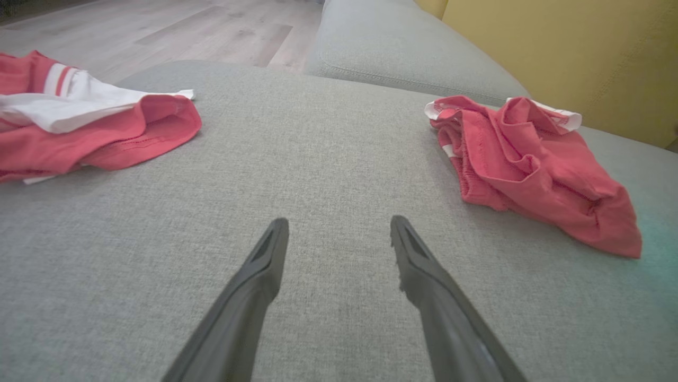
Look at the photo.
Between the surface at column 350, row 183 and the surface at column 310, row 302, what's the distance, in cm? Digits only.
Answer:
9.7
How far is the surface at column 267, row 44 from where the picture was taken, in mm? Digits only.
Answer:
1605
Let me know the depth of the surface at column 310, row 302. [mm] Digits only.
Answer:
143
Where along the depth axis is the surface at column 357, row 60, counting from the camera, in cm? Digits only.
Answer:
55.0
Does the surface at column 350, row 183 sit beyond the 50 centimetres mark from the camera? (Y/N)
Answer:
N
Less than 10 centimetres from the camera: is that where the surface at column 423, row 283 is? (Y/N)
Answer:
Y
